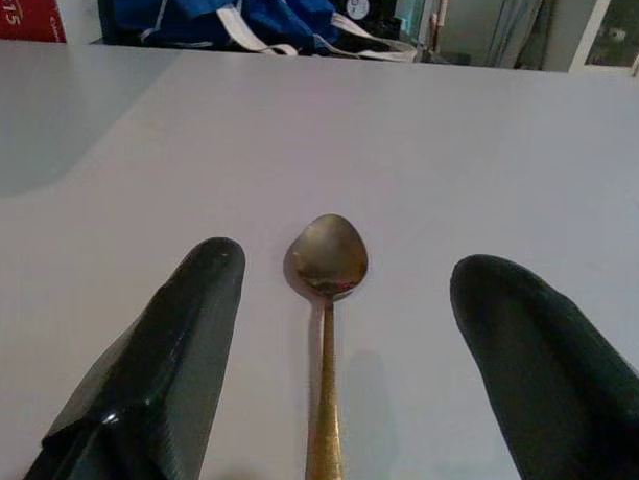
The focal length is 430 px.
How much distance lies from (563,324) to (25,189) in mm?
307

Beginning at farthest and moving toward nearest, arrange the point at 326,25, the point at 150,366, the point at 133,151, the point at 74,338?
1. the point at 326,25
2. the point at 133,151
3. the point at 74,338
4. the point at 150,366

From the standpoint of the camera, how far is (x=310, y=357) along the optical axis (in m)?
0.179

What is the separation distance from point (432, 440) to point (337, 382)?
1.62 inches

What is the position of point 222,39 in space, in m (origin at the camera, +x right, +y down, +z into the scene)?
(-0.161, -0.335, 0.698)

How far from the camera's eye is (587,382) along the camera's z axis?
62 millimetres

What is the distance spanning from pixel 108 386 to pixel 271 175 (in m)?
0.262

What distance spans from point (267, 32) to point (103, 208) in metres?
0.587

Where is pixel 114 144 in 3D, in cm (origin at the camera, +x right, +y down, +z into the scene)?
(-16.4, -7.6, 33.5)

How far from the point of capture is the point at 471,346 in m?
0.099

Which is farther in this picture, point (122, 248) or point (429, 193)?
point (429, 193)

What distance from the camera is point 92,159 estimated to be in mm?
310

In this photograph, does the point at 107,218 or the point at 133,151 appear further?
the point at 133,151

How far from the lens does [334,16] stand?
788 millimetres

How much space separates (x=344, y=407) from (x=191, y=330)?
0.356 feet

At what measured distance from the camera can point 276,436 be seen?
0.493ft

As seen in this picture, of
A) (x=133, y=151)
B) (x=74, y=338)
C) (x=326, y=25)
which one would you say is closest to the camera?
(x=74, y=338)

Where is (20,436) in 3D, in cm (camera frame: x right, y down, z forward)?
(-10.2, 6.7, 14.4)

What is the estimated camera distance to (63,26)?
1.979 feet

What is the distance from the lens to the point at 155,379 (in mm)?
60

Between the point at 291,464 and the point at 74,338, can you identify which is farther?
the point at 74,338

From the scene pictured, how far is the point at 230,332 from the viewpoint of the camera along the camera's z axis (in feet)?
0.313

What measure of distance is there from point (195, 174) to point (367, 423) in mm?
216
